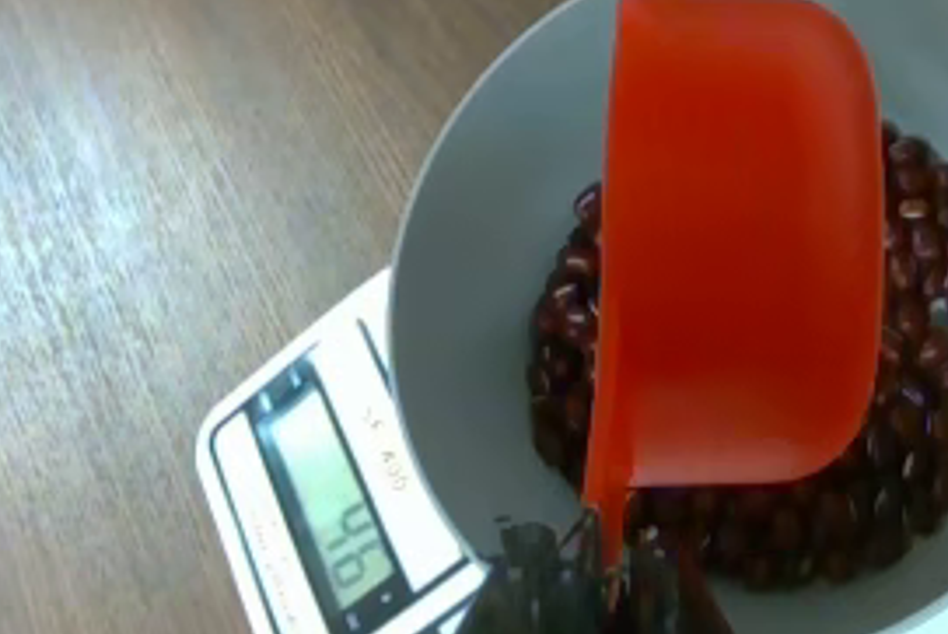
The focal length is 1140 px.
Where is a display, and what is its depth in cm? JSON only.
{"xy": [330, 499], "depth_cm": 26.9}
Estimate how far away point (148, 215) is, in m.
0.344
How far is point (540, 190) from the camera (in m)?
0.222
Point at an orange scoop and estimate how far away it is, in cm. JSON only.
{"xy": [743, 222], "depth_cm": 10.1}
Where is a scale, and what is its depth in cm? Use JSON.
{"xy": [355, 572], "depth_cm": 26.0}
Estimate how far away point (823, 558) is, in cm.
19.2
